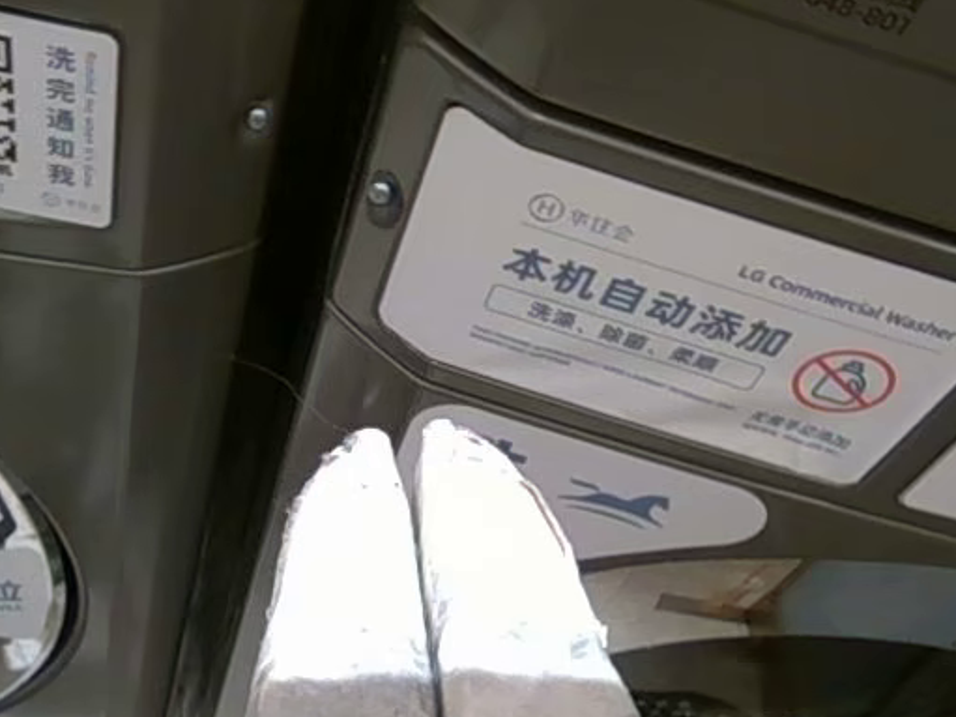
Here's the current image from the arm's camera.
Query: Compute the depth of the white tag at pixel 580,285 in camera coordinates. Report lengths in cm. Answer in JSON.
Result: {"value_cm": 40.4}
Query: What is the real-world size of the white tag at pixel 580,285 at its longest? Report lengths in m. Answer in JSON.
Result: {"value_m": 0.189}
